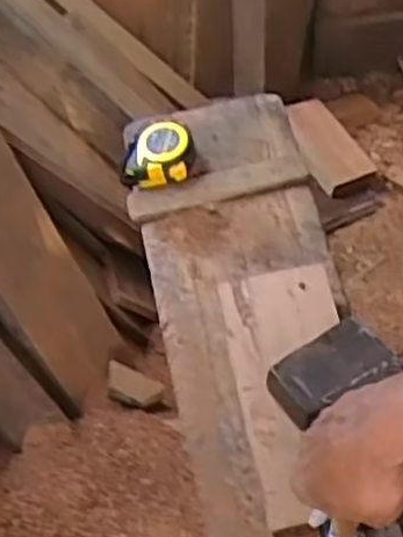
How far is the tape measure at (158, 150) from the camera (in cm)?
91.8
